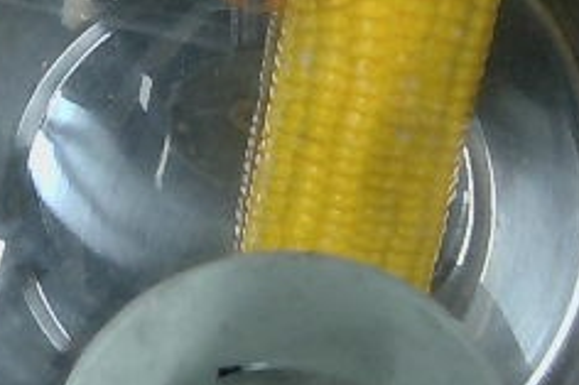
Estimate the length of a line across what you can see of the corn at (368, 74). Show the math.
Real span: about 4.7 cm
Endpoints: (273, 54), (474, 98)
Apparent span = sqrt((474 - 273)^2 + (98 - 54)^2) = 206 px
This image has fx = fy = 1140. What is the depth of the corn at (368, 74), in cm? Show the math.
Distance from the camera = focal length * real span / apparent span = 1140 * 4.7 / 206 = 26.0 cm
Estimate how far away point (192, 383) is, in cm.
16.8
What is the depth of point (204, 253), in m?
0.310
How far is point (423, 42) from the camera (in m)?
0.248
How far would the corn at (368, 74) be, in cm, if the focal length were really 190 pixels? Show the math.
Distance from the camera = focal length * real span / apparent span = 190 * 4.7 / 206 = 4.3 cm
